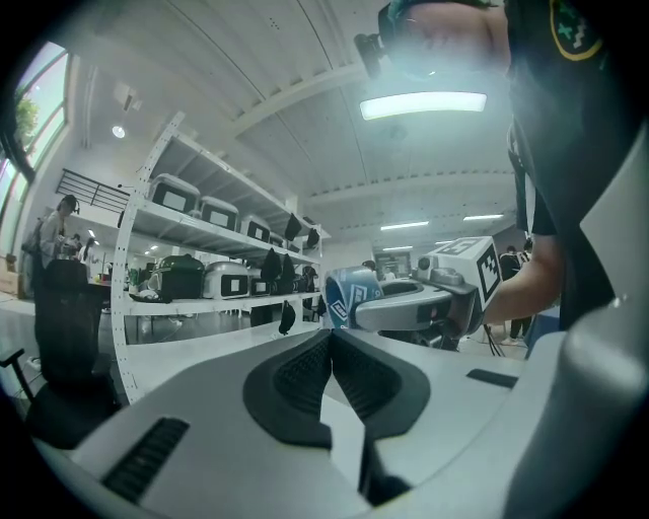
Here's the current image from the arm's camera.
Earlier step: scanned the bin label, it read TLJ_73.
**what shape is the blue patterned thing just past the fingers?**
Roughly cylindrical

**Which lies at the greater depth: the roll at x=349, y=297 or the spot at pixel x=382, y=214?**
The spot at pixel x=382, y=214

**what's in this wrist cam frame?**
A fisheye view over a gripper's black fingers in a bright workshop, with a white shelving rack of cases on the left and a person in dark clothing on the right.

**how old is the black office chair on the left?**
Can't tell from a photo

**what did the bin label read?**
TLJ_73

